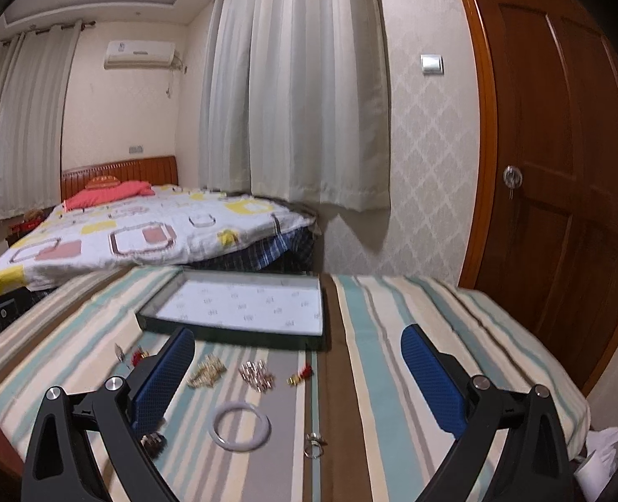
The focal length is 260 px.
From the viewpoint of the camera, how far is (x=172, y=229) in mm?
905

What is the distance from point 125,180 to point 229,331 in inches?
106.12

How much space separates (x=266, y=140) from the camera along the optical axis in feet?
4.117

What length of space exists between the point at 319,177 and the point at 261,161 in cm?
41.7

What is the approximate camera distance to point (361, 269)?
1.143 metres

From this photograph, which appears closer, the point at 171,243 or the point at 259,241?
the point at 171,243

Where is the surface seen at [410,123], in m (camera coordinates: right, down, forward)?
(0.390, -0.481, 0.824)

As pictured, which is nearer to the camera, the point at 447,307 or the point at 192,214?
the point at 447,307

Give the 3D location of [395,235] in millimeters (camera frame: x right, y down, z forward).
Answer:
(350, -63, 987)

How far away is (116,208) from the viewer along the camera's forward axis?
1.325 meters

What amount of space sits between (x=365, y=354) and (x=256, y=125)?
1.298 m

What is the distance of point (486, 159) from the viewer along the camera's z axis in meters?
0.657

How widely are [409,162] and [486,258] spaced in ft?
1.476

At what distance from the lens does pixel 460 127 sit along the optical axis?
699 millimetres

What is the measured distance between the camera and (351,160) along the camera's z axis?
932 mm

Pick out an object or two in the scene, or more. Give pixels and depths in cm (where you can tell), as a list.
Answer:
- red earring (300, 376): 31.9 cm
- ring (315, 445)
- wooden door (562, 190)
- white cloth (599, 452)
- white bangle (242, 427)

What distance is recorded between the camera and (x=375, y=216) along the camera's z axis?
103.2cm

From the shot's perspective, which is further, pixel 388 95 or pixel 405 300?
pixel 388 95
